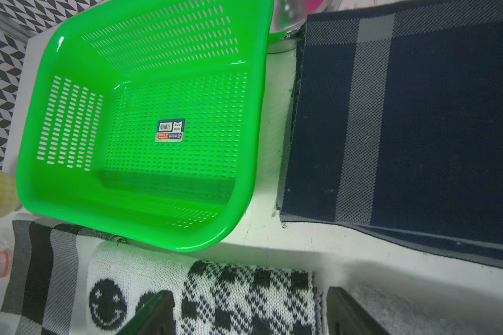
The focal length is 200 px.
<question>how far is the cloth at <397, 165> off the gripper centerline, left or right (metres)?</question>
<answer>right by 0.148</answer>
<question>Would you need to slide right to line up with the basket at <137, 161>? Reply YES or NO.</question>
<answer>NO.</answer>
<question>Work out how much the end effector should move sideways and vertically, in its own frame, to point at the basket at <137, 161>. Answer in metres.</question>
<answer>left by 0.156 and down by 0.040</answer>
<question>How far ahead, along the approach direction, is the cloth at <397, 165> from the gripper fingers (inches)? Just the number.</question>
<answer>4.1</answer>
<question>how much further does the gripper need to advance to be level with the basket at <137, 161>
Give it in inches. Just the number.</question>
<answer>9.8</answer>
